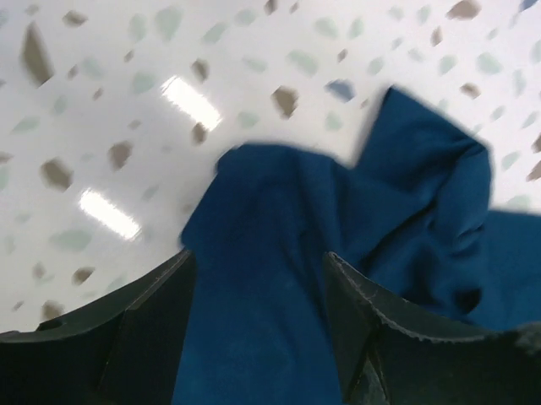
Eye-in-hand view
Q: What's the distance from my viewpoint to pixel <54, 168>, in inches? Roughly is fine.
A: ~8 inches
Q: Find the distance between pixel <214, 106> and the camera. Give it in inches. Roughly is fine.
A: ~8 inches
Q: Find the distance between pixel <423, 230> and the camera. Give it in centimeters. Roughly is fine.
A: ~23 centimeters
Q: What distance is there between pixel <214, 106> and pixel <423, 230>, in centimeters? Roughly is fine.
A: ~17 centimeters
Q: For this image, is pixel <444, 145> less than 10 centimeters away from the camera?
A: no
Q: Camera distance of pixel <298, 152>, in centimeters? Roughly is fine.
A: ~22 centimeters
